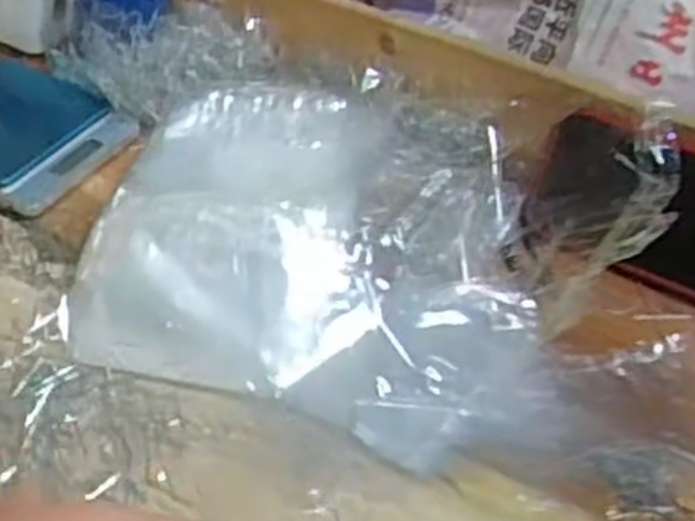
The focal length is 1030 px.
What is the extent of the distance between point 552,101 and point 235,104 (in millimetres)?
185

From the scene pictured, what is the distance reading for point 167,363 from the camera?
0.533m

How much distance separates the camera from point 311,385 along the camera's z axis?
529 mm

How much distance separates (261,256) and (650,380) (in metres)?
0.208

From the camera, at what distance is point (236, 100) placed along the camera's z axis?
61.5 cm

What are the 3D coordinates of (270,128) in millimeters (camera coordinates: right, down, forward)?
(-45, -78, 602)

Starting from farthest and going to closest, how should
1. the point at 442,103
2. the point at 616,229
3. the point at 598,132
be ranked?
the point at 442,103, the point at 598,132, the point at 616,229

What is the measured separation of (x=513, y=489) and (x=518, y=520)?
1.5 centimetres

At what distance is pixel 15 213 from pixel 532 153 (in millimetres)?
308

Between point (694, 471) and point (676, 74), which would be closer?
point (694, 471)

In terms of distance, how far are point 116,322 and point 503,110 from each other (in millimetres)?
256

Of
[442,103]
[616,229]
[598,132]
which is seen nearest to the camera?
[616,229]

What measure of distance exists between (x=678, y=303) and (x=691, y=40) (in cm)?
15.7

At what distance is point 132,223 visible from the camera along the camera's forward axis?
0.559m

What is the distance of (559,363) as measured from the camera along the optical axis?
0.549 metres

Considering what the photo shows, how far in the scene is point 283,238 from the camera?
54.9 cm

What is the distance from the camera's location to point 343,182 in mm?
591

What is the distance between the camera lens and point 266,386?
0.529m

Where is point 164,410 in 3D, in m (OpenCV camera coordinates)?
(-0.093, 0.076, 0.524)

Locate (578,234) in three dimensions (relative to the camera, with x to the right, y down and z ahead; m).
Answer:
(0.113, -0.013, 0.515)

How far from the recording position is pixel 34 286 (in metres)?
0.574

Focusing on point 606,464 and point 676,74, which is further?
point 676,74

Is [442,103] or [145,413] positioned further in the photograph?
[442,103]
